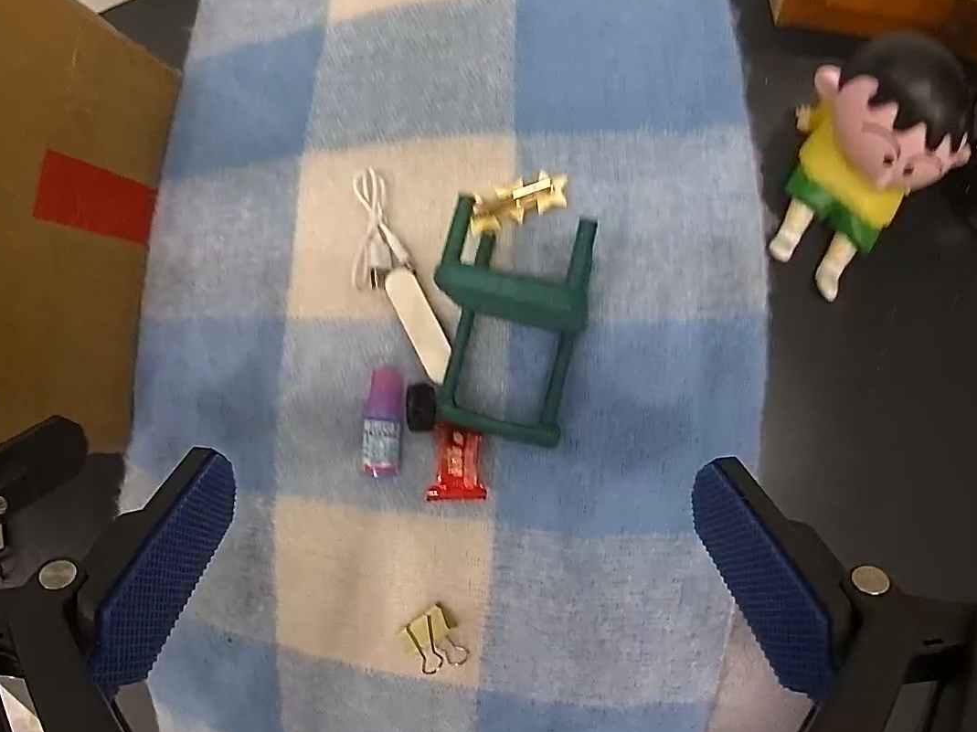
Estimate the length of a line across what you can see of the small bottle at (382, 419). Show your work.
Actual size ≈ 5.7 cm
Edges: (379, 477), (386, 368)
Apparent size = √((386 − 379)² + (477 − 368)²) = 109 px
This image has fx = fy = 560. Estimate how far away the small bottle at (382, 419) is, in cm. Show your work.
Distance = focal length × actual size ÷ apparent size = 560 × 5.7 ÷ 109 = 29.3 cm
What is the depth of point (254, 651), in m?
0.29
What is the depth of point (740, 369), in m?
0.25
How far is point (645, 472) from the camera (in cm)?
25.5
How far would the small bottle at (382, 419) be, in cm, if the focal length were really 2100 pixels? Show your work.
Distance = focal length × actual size ÷ apparent size = 2100 × 5.7 ÷ 109 = 109.8 cm
